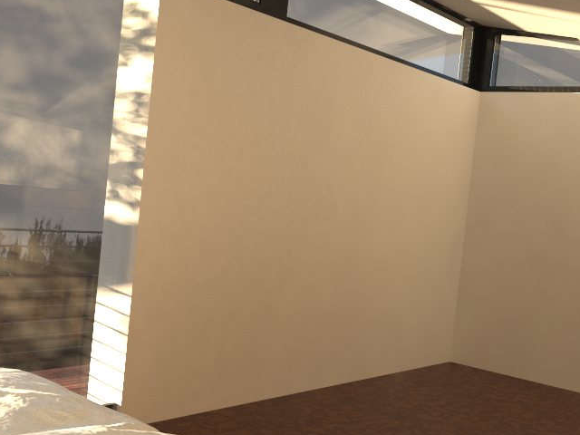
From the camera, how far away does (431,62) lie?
5379mm

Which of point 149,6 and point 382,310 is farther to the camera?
point 382,310

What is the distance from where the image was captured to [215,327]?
3938 millimetres

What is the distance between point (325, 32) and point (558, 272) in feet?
7.50

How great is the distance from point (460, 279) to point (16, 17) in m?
3.75

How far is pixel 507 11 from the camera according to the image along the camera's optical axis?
5037 mm

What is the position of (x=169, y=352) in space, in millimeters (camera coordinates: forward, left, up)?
(3727, 559, -627)

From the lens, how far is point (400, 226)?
5115 millimetres

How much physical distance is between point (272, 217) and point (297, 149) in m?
0.40

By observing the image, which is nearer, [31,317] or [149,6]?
[31,317]

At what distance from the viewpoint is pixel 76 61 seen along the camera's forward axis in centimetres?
325

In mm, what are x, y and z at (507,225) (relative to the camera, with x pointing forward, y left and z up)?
(5567, -1527, -54)

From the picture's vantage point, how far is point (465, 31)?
18.6 feet

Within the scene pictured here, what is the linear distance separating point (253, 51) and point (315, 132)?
2.10ft

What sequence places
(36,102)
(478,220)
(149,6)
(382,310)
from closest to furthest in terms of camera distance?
(36,102), (149,6), (382,310), (478,220)

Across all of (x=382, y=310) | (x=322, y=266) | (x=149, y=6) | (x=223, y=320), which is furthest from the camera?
(x=382, y=310)

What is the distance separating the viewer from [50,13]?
3.14 m

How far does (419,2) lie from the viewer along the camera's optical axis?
17.0 feet

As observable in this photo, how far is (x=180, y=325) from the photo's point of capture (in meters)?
3.76

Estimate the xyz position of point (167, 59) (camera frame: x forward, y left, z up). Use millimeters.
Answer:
(3548, 535, 692)

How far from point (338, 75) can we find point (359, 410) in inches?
72.4

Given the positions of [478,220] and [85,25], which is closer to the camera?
[85,25]

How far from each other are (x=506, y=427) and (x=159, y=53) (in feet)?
8.47
